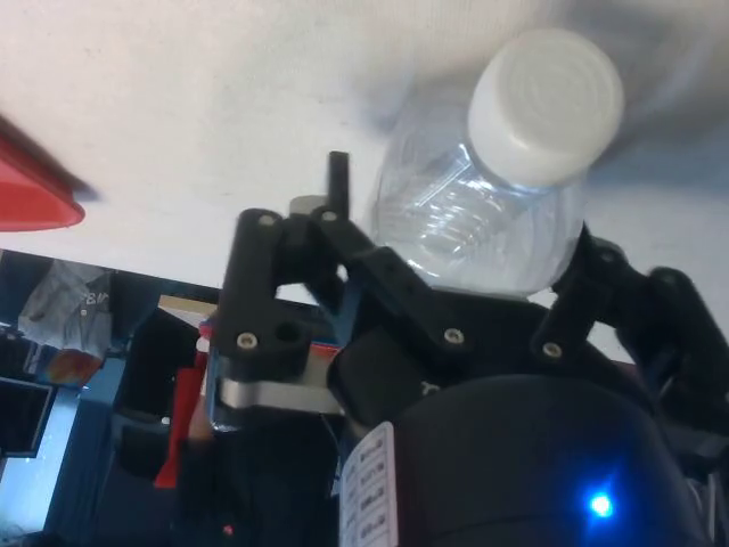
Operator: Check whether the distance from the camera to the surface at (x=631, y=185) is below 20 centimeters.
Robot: no
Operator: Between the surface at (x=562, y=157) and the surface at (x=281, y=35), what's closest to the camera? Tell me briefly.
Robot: The surface at (x=562, y=157) is the nearer one.
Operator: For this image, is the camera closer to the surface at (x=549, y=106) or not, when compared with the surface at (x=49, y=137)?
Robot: yes
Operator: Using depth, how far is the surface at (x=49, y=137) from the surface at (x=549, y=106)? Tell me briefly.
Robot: Around 27.3 centimeters, point to point.
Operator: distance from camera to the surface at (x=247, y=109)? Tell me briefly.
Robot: I'd estimate 26.2 centimeters.
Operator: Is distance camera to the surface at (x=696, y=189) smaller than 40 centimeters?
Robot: yes
